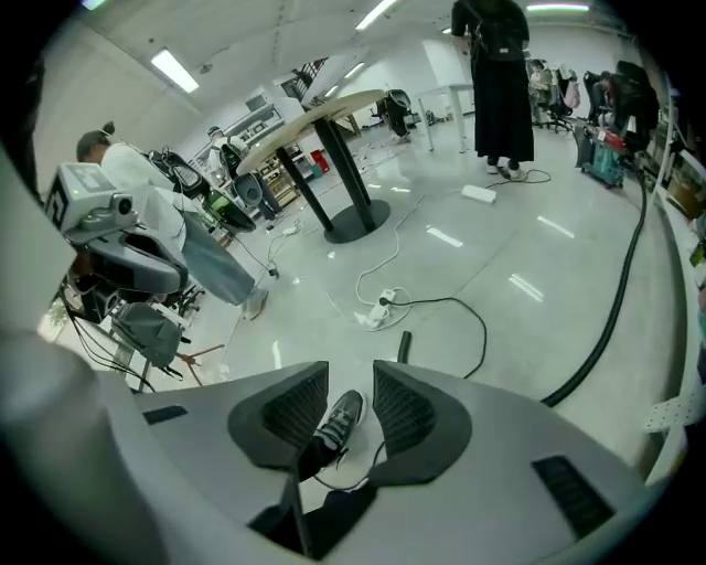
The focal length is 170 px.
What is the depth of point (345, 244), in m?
1.172
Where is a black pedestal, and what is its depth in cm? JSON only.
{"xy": [349, 228], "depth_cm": 127.3}
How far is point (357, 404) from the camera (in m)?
0.487
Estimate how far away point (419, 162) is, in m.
1.619
